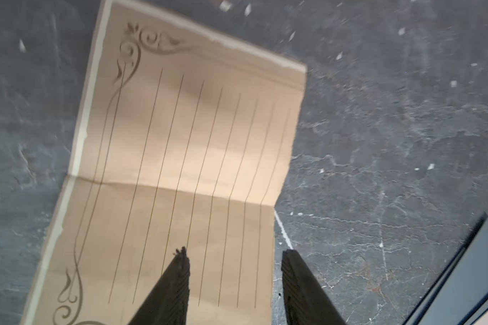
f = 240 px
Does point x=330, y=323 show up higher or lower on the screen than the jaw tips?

In the picture, point x=330, y=323 appears lower than the jaw tips.

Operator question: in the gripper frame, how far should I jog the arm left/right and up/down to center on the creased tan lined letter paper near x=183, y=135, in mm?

Move 32 mm left and 21 mm up.

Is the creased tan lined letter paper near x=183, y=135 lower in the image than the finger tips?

No.

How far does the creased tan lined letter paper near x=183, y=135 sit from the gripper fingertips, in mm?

77 mm in a straight line.

